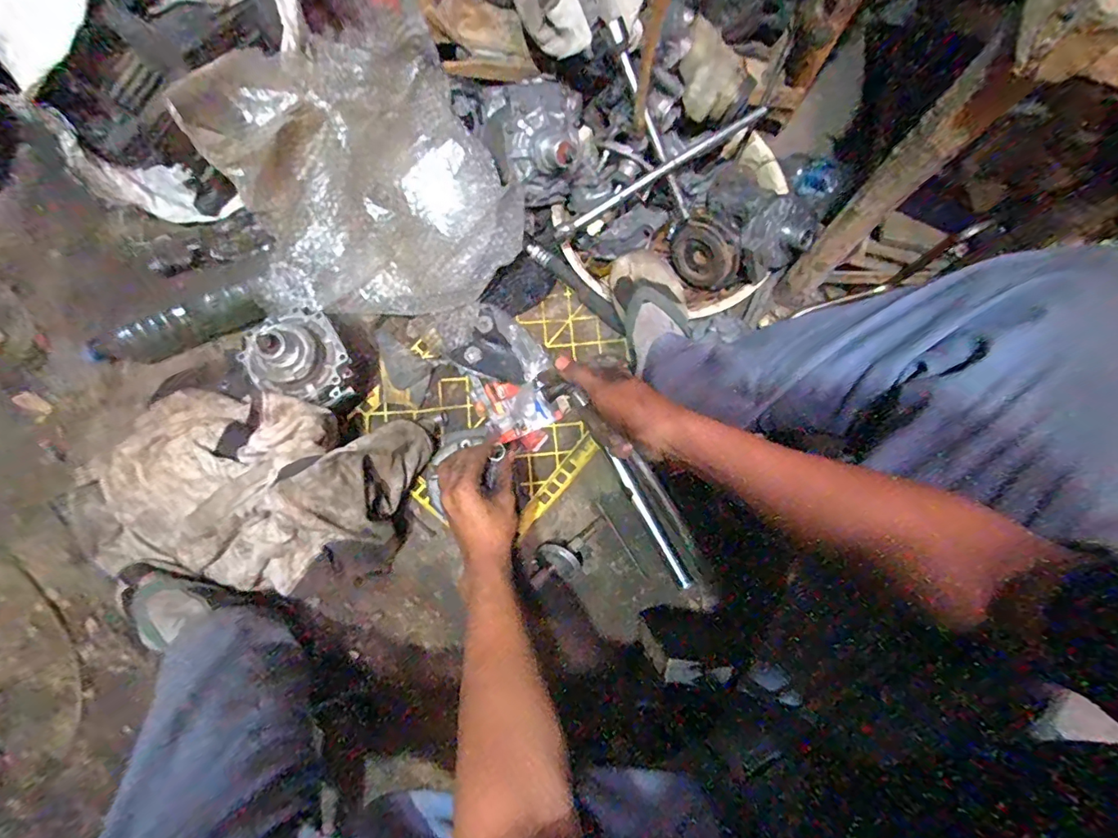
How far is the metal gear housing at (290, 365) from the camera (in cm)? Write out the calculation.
Edge pixels: (239, 359), (351, 359)
Physical span: about 14.1 cm
Span in pixels = 351 - 239 = 112 px
Focal length: about 490 px
Depth = focal length * physical span / span in pixels = 490 * 14.1 / 112 = 61.7 cm
